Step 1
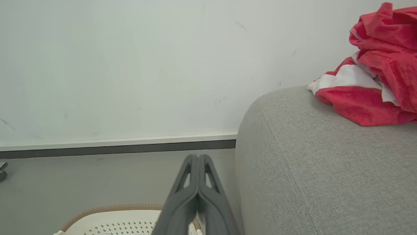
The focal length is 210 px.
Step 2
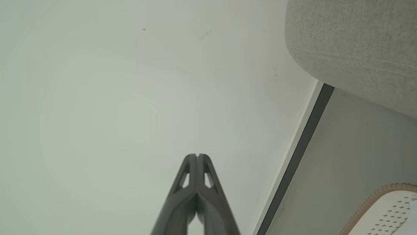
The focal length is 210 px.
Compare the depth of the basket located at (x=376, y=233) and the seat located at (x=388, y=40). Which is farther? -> The basket
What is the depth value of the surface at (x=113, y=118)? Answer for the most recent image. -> Approximately 0.635m
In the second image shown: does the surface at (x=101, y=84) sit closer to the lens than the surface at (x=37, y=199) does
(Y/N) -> Y
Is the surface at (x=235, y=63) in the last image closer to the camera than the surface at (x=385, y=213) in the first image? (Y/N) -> N
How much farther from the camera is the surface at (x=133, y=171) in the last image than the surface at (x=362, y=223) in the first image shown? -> 0.517m
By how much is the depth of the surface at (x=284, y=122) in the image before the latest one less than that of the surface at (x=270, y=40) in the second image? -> 0.266m
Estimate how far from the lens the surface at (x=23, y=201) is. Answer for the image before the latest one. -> Approximately 0.634m
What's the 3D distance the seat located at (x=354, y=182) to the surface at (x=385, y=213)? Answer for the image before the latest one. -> Approximately 0.042m
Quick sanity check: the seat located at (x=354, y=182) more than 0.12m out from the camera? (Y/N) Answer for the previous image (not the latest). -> Y
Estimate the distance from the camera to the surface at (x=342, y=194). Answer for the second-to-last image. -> Approximately 0.213m
